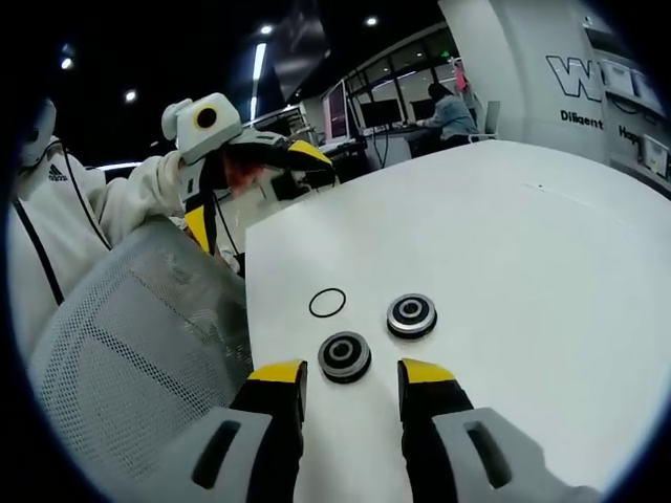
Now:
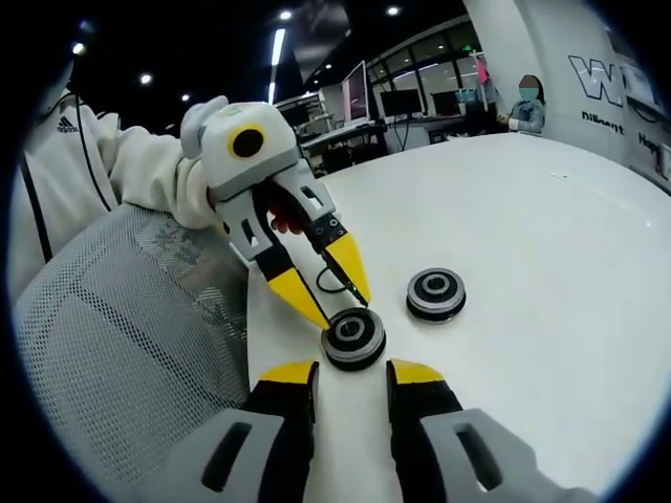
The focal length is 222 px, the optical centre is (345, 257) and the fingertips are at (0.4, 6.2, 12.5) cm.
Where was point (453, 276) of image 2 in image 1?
[425, 300]
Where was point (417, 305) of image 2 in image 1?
[396, 327]
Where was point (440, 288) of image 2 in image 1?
[414, 312]
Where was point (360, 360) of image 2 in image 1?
[350, 375]
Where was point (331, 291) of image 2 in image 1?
[323, 316]
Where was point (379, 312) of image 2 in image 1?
[364, 335]
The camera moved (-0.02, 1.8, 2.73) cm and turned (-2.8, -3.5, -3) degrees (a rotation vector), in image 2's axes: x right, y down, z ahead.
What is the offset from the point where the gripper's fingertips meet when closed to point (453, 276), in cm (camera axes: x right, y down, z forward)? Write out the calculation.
Same point in image 1: (425, 300)
Lens distortion: too large to triangulate
Depth by eye ≈ 14.6 cm
Right of the camera ≈ 7.8 cm
Down from the camera ≈ 1.4 cm
Offset = (right, down, depth) − fingertips = (7.8, 1.4, 14.6) − (0.4, 6.2, 12.5) = (7.4, -4.8, 2.1) cm
Is that point where the fingertips would close? no
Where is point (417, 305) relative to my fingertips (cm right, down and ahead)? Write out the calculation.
Same point in image 1: (396, 327)
Lens distortion: too large to triangulate
Depth by eye ≈ 14.0 cm
Right of the camera ≈ 4.8 cm
Down from the camera ≈ 3.2 cm
Offset = (right, down, depth) − fingertips = (4.8, 3.2, 14.0) − (0.4, 6.2, 12.5) = (4.4, -3.0, 1.5) cm
Is that point where the fingertips would close? no
